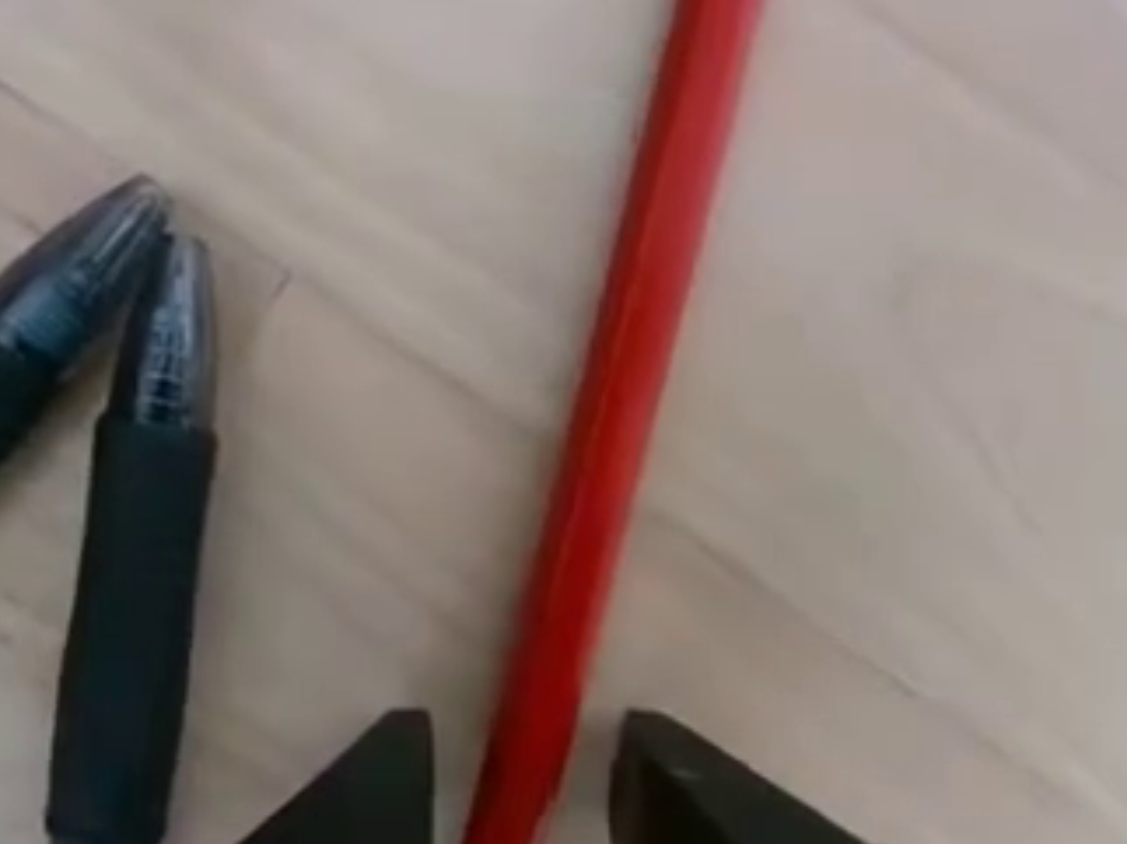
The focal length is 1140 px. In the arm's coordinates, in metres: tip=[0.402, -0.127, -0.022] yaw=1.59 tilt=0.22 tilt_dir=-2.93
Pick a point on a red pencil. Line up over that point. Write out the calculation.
Red pencil: pixel (596, 513)
Spot straight below the gripper: (527, 760)
Gap right in the picture ~ 0.004 m
Gap up in the picture ~ 0.025 m
Picture right, in the arm's axes = (cos(yaw), sin(yaw)) = (cos(1.59), sin(1.59)) = (-0.019, 1.000)
Picture up, in the arm's axes = (-sin(yaw), cos(yaw)) = (-1.000, -0.019)
Move = gap right * picture right + gap up * picture up = 0.004 * (-0.019, 1.000) + 0.025 * (-1.000, -0.019) = (-0.025, 0.004) m
New position = tip + move = (0.402, -0.127) + (-0.025, 0.004) = (0.377, -0.123) m
Distance to move = sqrt((-0.025)**2 + 0.004**2) = 0.025 m
Already lined up (within 0.02 m)? 0.025 >= 0.02, so no
